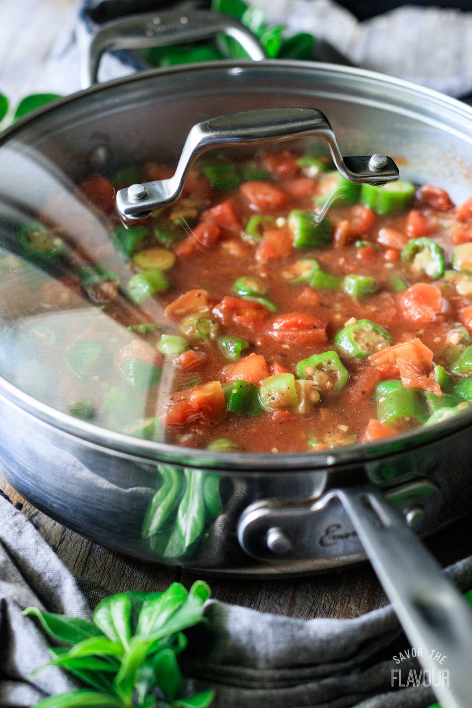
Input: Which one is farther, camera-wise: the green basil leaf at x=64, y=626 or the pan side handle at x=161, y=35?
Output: the pan side handle
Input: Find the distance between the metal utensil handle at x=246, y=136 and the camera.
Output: 16.8 in
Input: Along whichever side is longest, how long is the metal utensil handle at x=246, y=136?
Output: 4.5 in
